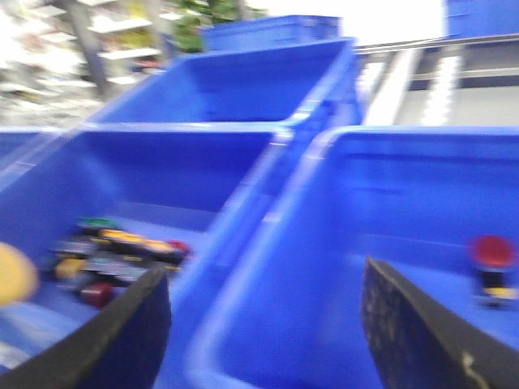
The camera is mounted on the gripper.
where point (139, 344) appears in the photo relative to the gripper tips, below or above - below
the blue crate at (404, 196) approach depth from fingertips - 33.0 centimetres
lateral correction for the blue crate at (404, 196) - right
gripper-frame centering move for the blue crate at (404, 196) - right: 17.0 centimetres and down: 10.4 centimetres
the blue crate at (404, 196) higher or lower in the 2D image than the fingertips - higher
